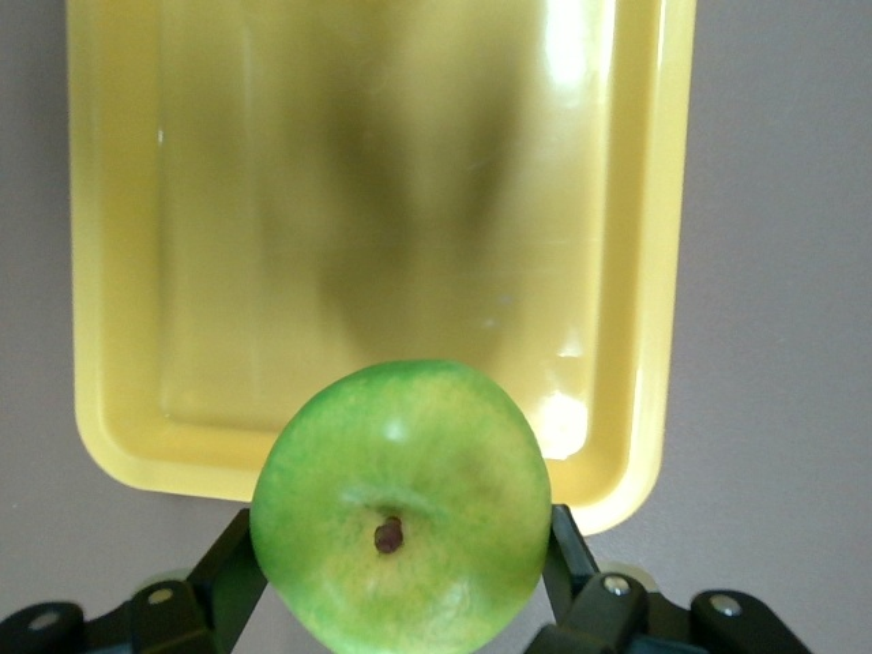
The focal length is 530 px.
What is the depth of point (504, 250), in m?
0.234
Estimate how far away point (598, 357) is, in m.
0.230
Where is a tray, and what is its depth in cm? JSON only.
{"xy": [324, 190], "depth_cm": 24.3}
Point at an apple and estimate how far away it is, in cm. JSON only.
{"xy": [401, 503], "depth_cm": 11.7}
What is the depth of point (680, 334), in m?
0.230
